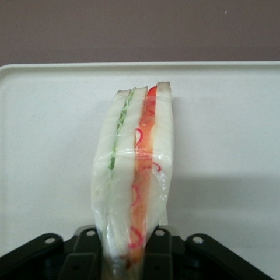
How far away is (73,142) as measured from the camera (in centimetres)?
22.8

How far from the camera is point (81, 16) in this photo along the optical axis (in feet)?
0.766

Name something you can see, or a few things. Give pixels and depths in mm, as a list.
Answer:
- tray (252,146): 215 mm
- sandwich (132,174): 125 mm

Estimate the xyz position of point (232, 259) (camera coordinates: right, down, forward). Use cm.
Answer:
(4.0, 5.1, 9.4)

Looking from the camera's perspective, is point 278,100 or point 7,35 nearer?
point 278,100

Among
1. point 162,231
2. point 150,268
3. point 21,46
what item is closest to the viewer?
point 150,268

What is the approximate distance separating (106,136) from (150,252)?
77 millimetres

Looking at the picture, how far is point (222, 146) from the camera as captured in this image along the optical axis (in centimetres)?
21.7

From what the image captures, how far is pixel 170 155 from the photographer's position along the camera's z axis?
0.133 metres

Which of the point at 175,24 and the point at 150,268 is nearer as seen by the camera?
the point at 150,268

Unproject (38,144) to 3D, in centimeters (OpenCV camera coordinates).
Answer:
(-10.2, 0.5, 23.1)

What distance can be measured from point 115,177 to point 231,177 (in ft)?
0.450

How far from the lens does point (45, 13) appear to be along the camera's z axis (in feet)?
0.774

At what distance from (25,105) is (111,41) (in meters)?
0.108

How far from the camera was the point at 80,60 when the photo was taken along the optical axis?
0.763 feet

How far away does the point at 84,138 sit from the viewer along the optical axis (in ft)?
0.746

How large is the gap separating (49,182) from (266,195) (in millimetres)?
215

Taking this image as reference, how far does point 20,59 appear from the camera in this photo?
237mm
